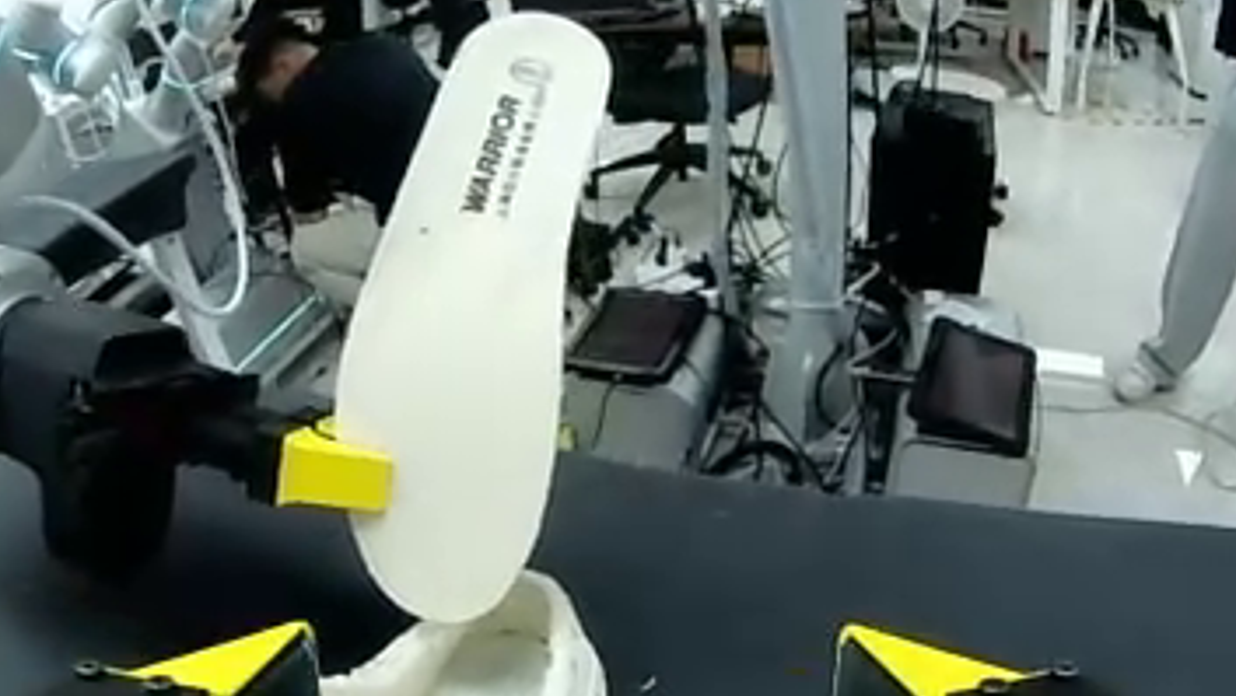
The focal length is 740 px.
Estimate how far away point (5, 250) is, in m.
0.28
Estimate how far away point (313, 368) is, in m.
2.02
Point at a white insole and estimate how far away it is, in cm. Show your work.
Location: (467, 327)
Endpoints: (359, 298), (567, 328)
Size in the image = sqrt((567 - 359)^2 + (328 - 298)^2) = 210 px
Physical size ≈ 8.0 cm
Distance = focal length * physical size / size in the image = 740 * 8.0 / 210 = 28.2 cm
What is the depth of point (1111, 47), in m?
3.57
